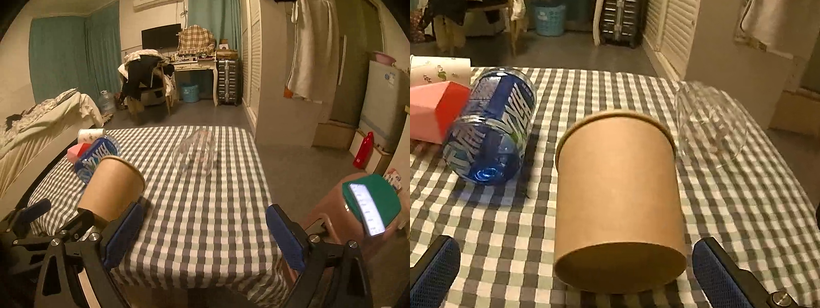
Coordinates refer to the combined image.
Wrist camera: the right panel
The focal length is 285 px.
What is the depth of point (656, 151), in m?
0.160
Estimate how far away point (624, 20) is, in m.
2.142
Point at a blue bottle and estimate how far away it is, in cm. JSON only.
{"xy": [494, 128], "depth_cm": 20.1}
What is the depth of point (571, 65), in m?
1.885
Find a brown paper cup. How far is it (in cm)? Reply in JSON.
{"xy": [617, 197], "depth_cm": 13.6}
